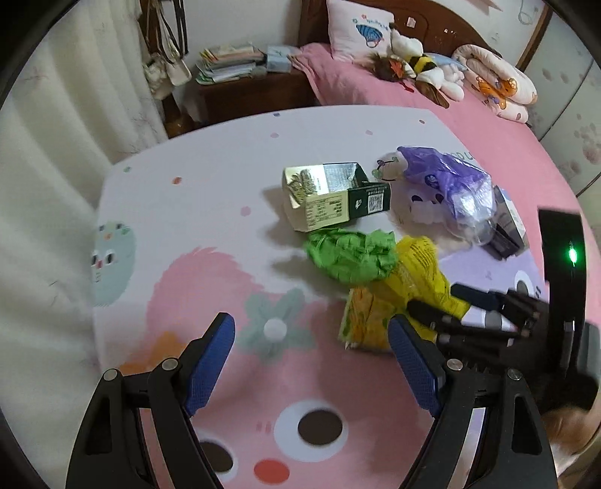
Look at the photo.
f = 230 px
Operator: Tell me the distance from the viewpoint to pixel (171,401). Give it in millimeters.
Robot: Pixel (171,401) lies at roughly 56 mm from the camera.
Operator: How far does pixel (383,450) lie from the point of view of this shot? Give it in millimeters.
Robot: The camera sees pixel (383,450) at a depth of 161 mm.
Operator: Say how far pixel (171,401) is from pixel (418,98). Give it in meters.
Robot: Measured in 3D, the distance from pixel (171,401) to pixel (418,98) is 1.041 m.
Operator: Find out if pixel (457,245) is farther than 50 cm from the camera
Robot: nope
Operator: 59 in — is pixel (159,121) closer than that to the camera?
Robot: yep
